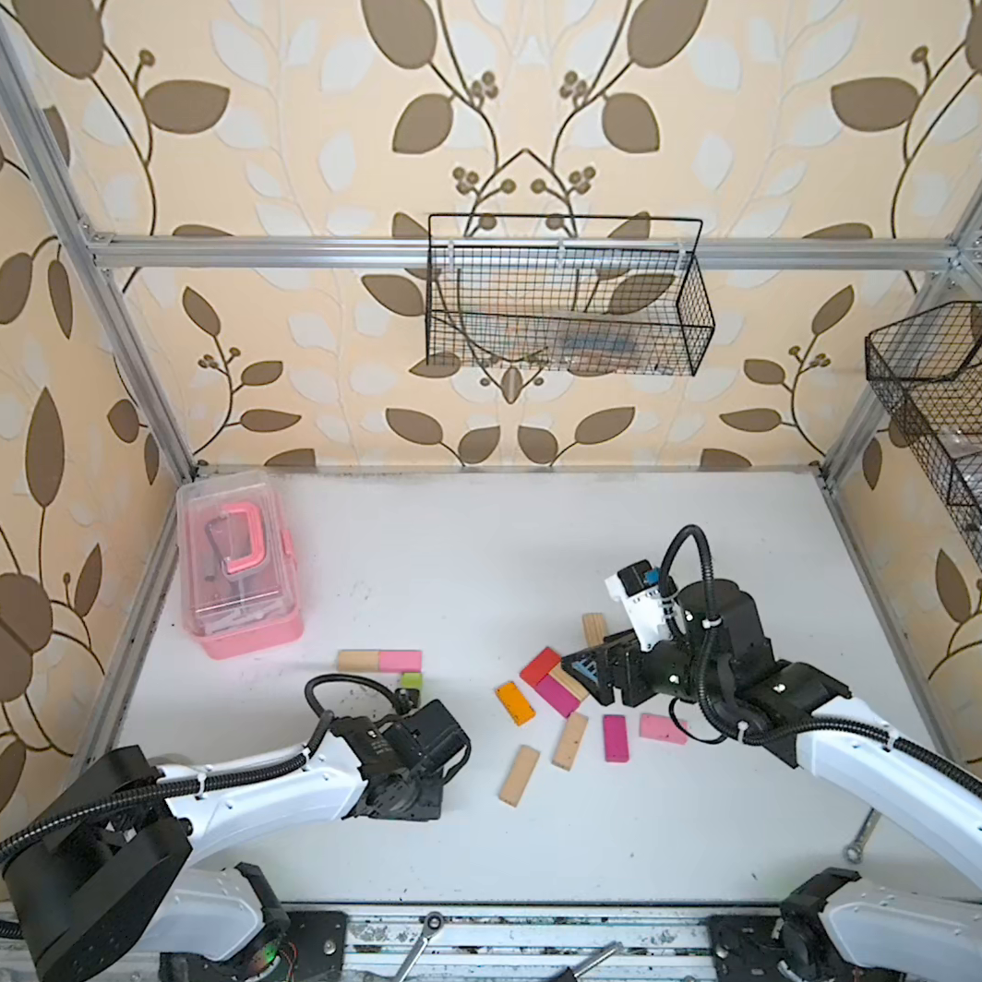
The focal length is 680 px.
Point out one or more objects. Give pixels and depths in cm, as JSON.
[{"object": "natural wood block", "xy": [524, 760], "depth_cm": 89.0}, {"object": "natural wood block upright", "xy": [573, 729], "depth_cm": 91.7}, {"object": "orange block", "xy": [520, 712], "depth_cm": 93.2}, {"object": "red block", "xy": [533, 671], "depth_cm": 96.8}, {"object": "pink plastic storage box", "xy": [238, 556], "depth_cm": 96.0}]
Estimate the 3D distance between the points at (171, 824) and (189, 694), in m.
0.555
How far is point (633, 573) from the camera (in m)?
0.723
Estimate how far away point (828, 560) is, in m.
1.109
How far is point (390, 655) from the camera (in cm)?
98.5
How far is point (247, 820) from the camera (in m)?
0.498
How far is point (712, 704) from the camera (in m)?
0.625
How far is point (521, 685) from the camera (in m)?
0.962
